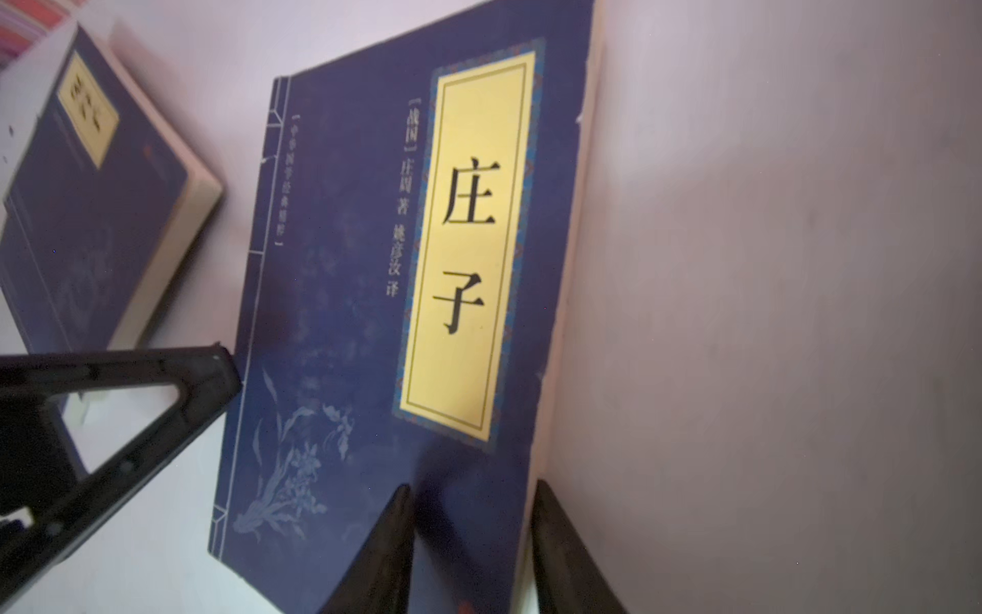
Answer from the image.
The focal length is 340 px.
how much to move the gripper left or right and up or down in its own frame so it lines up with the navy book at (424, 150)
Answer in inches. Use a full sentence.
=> The in-plane displacement from the gripper axis to the navy book at (424, 150) amounts to 0.7 in to the left and 3.2 in up.
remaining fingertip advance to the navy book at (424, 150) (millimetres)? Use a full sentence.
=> The fingertips would draw even with the navy book at (424, 150) after a forward move of 56 mm.
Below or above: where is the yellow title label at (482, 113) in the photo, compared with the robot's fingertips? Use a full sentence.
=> In the photo, the yellow title label at (482, 113) is above the robot's fingertips.
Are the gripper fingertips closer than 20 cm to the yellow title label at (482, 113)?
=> Yes
